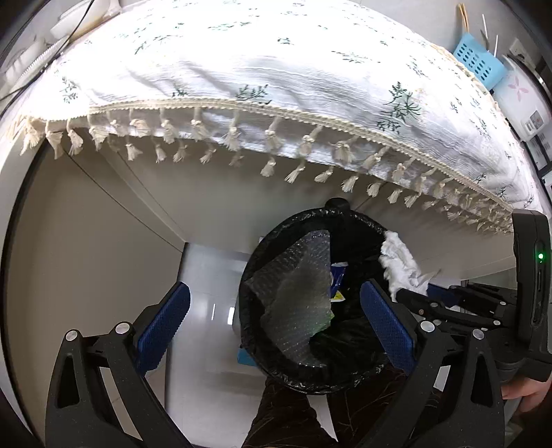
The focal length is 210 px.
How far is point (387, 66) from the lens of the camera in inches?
4.77

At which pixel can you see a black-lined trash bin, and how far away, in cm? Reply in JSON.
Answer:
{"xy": [362, 234], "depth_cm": 33.3}

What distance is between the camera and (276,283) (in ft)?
1.055

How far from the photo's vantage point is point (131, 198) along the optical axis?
0.376 meters

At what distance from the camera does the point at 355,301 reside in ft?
1.380

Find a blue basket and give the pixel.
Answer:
[479, 60]

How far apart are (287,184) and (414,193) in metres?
0.171

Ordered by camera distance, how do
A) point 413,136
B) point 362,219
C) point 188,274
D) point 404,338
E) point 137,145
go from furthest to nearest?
point 188,274 → point 362,219 → point 137,145 → point 413,136 → point 404,338

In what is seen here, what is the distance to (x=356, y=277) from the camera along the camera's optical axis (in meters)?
0.409

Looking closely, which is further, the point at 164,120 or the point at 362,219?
the point at 362,219

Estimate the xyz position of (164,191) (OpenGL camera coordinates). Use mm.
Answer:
(-207, 67, -360)

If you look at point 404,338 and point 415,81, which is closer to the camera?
point 404,338

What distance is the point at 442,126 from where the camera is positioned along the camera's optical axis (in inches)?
4.52

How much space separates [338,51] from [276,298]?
0.326 meters

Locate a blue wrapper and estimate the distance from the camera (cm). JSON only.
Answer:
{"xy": [338, 275], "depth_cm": 41.7}

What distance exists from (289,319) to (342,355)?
0.120 meters

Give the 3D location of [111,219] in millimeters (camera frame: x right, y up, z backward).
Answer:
(-310, 14, -318)

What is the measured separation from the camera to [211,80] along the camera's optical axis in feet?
0.371

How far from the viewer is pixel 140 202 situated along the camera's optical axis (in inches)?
16.33

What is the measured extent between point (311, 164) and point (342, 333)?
1.191 ft
